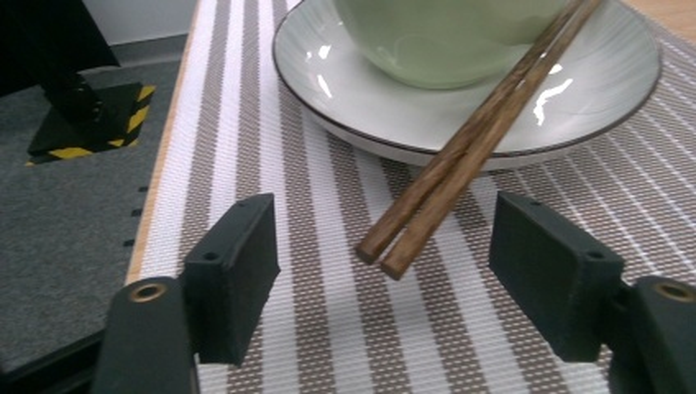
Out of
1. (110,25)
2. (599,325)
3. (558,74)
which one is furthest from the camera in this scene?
(110,25)

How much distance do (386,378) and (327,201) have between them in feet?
0.240

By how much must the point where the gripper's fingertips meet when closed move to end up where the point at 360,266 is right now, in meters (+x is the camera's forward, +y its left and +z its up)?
(0.020, 0.005, -0.019)

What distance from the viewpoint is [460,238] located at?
13.8cm

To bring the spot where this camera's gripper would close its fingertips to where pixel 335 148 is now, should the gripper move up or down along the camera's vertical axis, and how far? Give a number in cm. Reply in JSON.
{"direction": "up", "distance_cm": 3.1}

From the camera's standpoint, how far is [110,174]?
1.023 m

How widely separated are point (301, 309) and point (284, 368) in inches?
0.77

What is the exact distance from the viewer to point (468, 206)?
0.484ft

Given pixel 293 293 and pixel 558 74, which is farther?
pixel 558 74

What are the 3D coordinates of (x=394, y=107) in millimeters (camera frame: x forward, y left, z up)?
(179, -23, 45)

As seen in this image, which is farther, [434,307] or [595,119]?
[595,119]

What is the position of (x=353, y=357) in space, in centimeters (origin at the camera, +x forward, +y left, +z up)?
(11.4, -0.2, -5.1)

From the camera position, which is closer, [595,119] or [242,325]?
[242,325]

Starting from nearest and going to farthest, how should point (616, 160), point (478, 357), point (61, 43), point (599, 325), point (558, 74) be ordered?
point (599, 325), point (478, 357), point (616, 160), point (558, 74), point (61, 43)

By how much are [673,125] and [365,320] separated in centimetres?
17.4

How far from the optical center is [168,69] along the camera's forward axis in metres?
1.363

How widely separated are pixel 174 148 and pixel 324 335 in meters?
0.125

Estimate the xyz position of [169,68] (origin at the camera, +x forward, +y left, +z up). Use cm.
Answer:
(136.8, 69.1, 49.8)

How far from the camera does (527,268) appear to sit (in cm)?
8.2

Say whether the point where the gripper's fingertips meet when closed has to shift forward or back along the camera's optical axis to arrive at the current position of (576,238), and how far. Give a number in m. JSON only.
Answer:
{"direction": "back", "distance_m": 0.042}

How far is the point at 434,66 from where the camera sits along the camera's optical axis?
16.0cm

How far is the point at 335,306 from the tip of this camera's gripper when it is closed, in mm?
36

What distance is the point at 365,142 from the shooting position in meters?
0.136

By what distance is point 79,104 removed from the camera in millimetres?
1114

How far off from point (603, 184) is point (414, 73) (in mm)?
95

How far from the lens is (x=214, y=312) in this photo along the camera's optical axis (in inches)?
2.65

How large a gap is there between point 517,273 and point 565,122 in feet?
0.347
